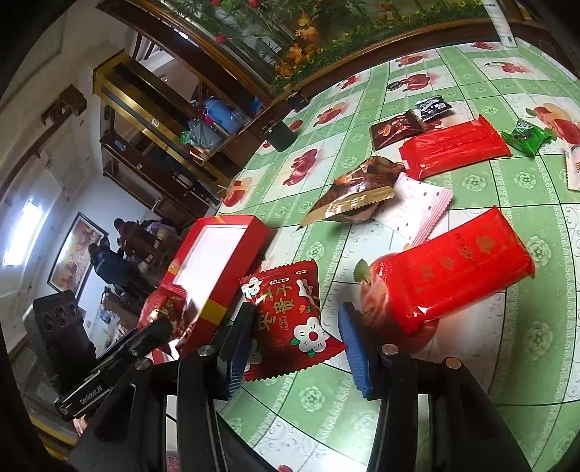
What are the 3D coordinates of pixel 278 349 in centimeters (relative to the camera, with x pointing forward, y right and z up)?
(10.7, -0.9, -5.1)

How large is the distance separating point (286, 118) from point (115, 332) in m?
4.636

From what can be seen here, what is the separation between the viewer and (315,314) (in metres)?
0.116

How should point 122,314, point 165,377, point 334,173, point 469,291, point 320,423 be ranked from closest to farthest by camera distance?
point 165,377, point 469,291, point 320,423, point 334,173, point 122,314

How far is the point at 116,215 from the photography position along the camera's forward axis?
3604mm

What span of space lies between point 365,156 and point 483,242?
19.2 centimetres

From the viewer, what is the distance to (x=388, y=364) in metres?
0.070

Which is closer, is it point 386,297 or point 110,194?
point 386,297

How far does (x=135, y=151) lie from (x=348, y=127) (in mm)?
3896

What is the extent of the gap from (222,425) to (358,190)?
0.245 m

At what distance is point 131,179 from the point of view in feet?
11.833

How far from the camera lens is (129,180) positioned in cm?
362.1

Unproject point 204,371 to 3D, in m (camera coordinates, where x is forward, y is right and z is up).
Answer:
(0.066, -0.032, -0.043)

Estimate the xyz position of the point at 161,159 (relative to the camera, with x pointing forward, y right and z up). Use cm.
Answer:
(293.4, -217.9, 145.8)

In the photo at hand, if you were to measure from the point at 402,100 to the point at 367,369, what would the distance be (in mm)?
378

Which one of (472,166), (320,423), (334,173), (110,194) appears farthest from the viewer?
(110,194)

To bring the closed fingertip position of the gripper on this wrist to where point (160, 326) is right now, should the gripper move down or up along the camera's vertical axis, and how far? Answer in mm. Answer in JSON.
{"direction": "down", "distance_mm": 23}

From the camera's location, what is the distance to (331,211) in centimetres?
17.0

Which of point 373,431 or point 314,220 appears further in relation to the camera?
point 314,220

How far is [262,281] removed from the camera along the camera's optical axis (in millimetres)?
130

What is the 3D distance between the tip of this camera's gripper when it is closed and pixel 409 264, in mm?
80

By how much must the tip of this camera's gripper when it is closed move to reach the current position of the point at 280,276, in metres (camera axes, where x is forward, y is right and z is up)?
(0.003, -0.010, 0.021)

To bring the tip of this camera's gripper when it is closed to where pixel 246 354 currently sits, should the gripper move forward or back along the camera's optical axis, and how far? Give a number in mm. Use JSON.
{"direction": "back", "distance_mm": 39}

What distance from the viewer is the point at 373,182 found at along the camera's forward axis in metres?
0.157

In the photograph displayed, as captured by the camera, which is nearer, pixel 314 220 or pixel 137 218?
pixel 314 220

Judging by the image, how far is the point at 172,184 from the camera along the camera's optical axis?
125.15 inches

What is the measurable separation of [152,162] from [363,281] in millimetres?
3938
